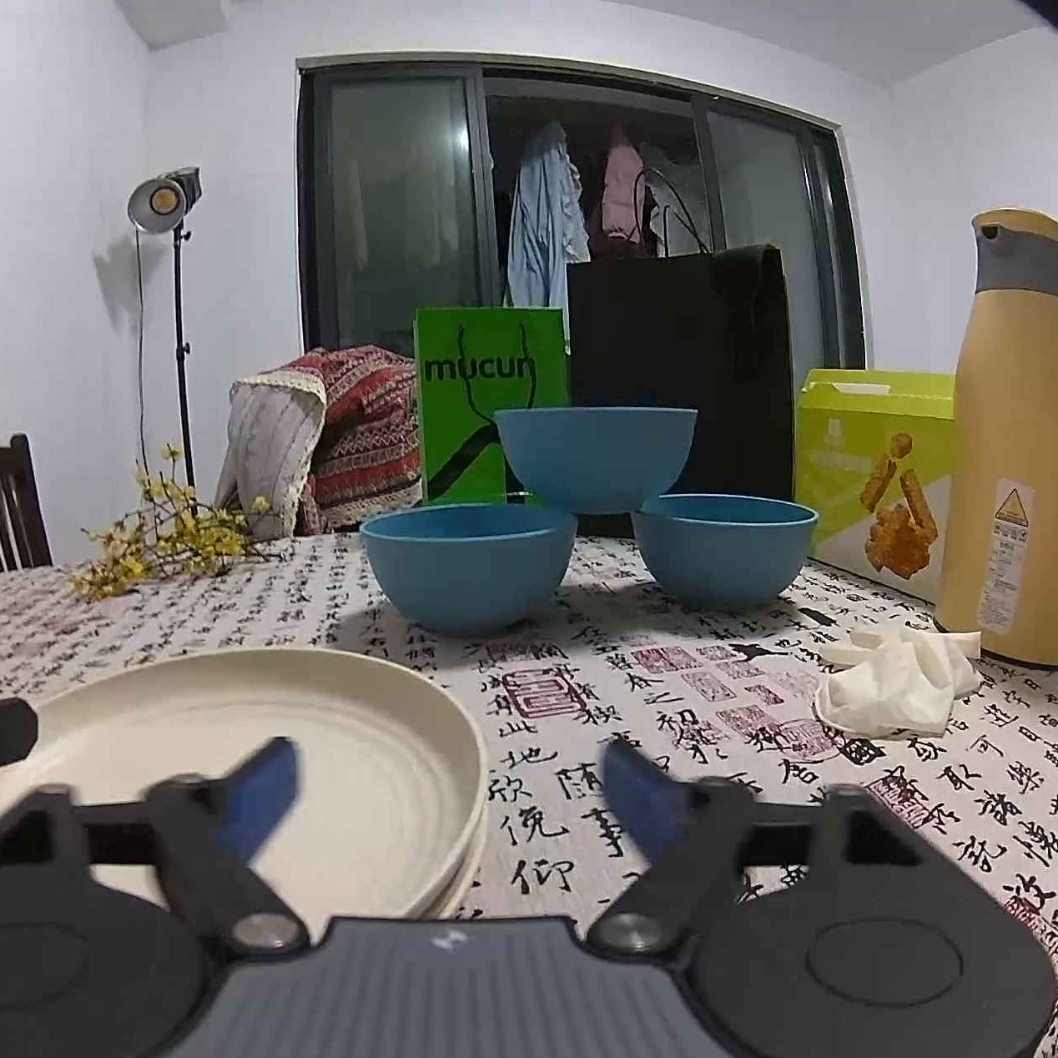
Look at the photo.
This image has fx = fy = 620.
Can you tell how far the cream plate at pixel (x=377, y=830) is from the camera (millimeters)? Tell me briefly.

The depth of the cream plate at pixel (x=377, y=830) is 184mm.

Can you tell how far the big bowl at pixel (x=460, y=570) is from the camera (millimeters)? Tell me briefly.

The depth of the big bowl at pixel (x=460, y=570) is 374mm.

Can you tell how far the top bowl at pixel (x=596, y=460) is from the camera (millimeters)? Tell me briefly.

The depth of the top bowl at pixel (x=596, y=460) is 394mm.

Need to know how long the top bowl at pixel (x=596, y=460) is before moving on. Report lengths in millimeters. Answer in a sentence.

The length of the top bowl at pixel (x=596, y=460) is about 126mm.

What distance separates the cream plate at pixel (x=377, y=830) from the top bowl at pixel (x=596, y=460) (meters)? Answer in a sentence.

distance from the cream plate at pixel (x=377, y=830) to the top bowl at pixel (x=596, y=460) is roughly 0.292m

